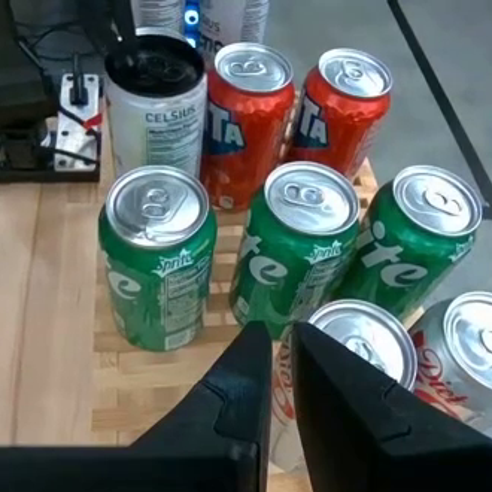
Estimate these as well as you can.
1. How wide is the green can at (155, 216) where the fingers would close on it?
5.5 cm
2. Now find how far the green can at (155, 216) is from the silver can at (483, 357).
17.1 cm
